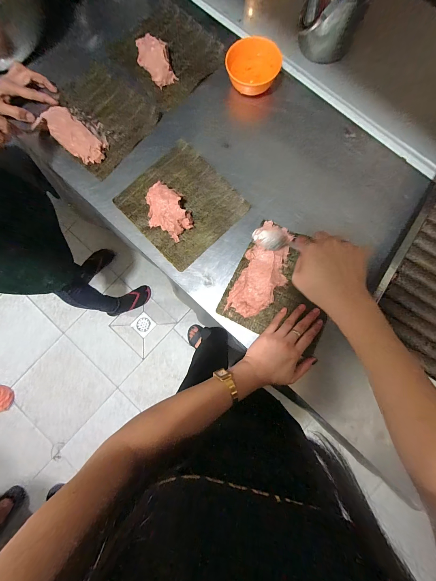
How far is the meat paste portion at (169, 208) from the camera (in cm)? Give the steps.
Edge pixels: (149, 188), (191, 229)
True size ≈ 11.1 cm
Apparent size = √((191 - 149)² + (229 - 188)²) = 59 px
Focal length ≈ 250 px
Depth = focal length × true size / apparent size = 250 × 11.1 / 59 = 47.0 cm
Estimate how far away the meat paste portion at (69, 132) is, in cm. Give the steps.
Edge pixels: (44, 111), (101, 162)
True size ≈ 15.2 cm
Apparent size = √((101 - 44)² + (162 - 111)²) = 76 px
Depth = focal length × true size / apparent size = 250 × 15.2 / 76 = 50.0 cm
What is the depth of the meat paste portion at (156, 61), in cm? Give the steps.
Edge pixels: (146, 33), (162, 87)
True size ≈ 11.9 cm
Apparent size = √((162 - 146)² + (87 - 33)²) = 56 px
Depth = focal length × true size / apparent size = 250 × 11.9 / 56 = 53.1 cm
